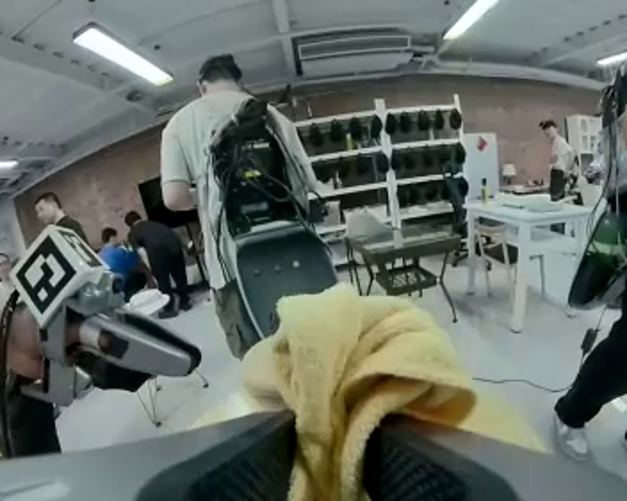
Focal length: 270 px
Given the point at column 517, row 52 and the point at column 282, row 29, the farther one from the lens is the point at column 517, row 52.
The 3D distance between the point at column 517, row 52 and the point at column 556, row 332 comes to four hundred fifty-seven centimetres.
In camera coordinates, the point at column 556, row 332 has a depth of one hundred thirty-six centimetres.
